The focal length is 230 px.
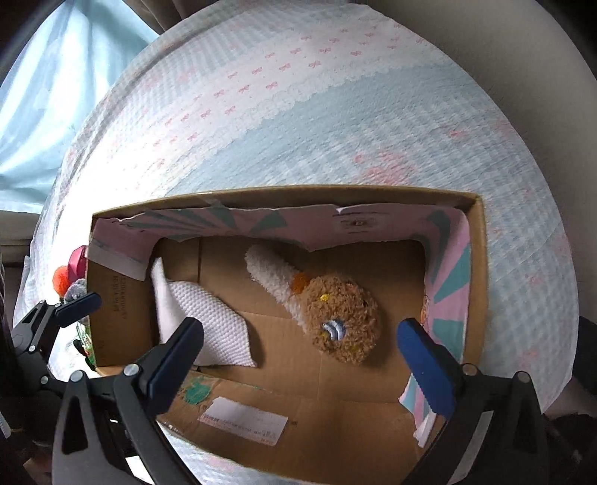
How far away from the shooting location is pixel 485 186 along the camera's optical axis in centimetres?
15.9

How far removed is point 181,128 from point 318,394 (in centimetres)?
36.6

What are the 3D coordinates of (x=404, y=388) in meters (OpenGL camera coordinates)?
(0.092, -0.116, -0.160)

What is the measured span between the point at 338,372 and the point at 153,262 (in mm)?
235

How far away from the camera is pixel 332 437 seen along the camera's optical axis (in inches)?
4.82

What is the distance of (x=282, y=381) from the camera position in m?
0.19

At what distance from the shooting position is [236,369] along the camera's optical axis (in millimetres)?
203

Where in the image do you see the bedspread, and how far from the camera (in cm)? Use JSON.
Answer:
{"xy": [299, 123], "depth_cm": 20.9}

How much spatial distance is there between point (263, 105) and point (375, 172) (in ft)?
0.51

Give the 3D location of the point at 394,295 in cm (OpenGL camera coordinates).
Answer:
(7.5, -3.1, -16.6)

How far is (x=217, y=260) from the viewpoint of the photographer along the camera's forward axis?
0.704 feet

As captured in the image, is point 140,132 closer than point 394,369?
No

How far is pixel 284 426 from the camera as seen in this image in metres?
0.13

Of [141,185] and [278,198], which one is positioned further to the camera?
[141,185]

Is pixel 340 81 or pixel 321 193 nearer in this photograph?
pixel 321 193

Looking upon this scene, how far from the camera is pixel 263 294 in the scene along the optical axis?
0.20m

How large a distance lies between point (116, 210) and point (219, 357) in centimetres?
16.9

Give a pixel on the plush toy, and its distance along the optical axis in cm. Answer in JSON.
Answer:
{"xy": [336, 321], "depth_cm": 14.3}

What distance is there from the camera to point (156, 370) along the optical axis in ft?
0.22
